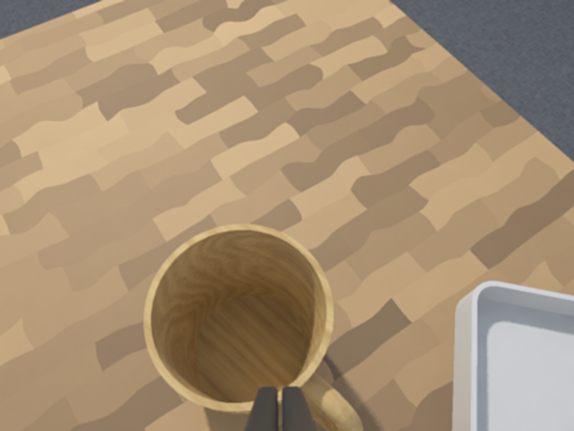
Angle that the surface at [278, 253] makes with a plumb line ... 2 degrees
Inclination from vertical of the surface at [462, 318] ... 0 degrees
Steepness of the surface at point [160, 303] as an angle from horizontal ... 88 degrees
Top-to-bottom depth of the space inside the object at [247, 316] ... 84 mm
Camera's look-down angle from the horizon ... 63 degrees
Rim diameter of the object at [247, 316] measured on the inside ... 73 mm
